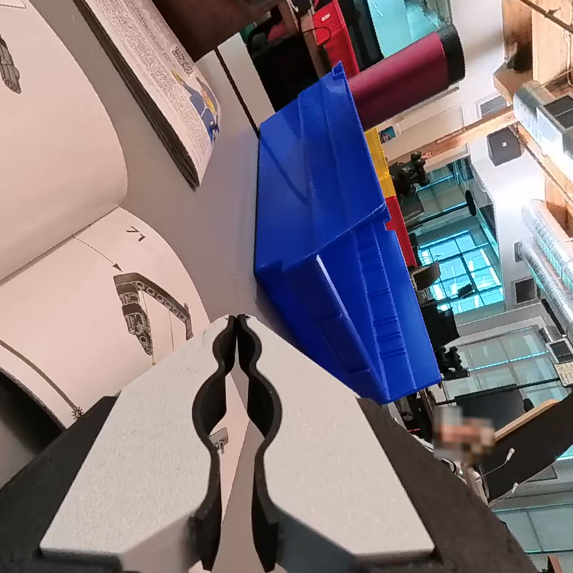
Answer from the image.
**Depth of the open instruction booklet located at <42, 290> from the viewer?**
11.7 cm.

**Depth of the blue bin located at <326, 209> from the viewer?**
32.1 cm.

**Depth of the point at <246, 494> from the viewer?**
19.6 cm.

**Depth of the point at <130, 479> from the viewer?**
6.7 cm.

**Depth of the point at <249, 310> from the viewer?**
28.8 cm.

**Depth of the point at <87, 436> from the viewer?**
7.5 cm.

